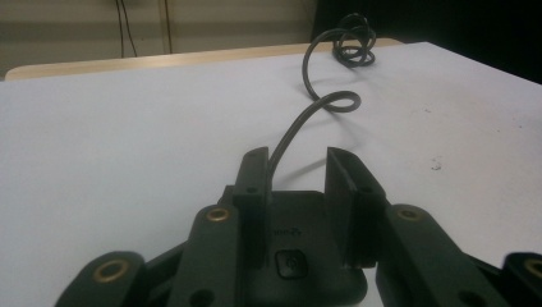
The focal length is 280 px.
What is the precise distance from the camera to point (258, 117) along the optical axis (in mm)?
308

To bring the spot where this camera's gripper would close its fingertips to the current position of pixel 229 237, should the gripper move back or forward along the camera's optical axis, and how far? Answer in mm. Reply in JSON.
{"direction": "back", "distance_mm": 48}

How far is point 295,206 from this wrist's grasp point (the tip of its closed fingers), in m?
0.030

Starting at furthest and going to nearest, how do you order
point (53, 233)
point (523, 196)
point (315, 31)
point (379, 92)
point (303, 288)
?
point (315, 31), point (379, 92), point (523, 196), point (53, 233), point (303, 288)

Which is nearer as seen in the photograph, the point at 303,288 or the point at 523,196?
the point at 303,288

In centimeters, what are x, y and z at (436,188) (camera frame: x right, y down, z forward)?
(15.1, 3.2, 25.2)

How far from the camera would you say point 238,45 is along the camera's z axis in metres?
1.606

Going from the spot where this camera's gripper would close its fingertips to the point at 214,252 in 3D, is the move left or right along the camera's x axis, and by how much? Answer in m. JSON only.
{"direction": "left", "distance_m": 0.022}

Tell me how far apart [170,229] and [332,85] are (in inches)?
11.91

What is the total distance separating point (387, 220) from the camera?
0.226 feet

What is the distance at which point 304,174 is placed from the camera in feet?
0.803

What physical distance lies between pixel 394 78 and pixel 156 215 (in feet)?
1.352

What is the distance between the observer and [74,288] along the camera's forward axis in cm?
5.4

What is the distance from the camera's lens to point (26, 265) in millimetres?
159

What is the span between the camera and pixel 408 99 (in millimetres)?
395

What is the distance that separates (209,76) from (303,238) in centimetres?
29.9

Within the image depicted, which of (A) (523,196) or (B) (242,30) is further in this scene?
(B) (242,30)

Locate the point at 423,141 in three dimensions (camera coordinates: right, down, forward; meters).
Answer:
(0.172, -0.014, 0.312)

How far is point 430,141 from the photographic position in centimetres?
31.4

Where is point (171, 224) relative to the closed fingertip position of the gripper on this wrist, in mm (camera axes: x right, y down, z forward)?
(-78, 41, 77)

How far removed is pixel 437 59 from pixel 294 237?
585 mm

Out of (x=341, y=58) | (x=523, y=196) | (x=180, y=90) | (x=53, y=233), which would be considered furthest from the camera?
(x=341, y=58)

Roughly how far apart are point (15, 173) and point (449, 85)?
56.4 cm

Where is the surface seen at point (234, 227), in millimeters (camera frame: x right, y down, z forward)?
(-9, 18, 69)

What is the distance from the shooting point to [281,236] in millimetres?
123

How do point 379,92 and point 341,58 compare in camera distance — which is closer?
point 379,92

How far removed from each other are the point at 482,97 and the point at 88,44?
4.720 ft
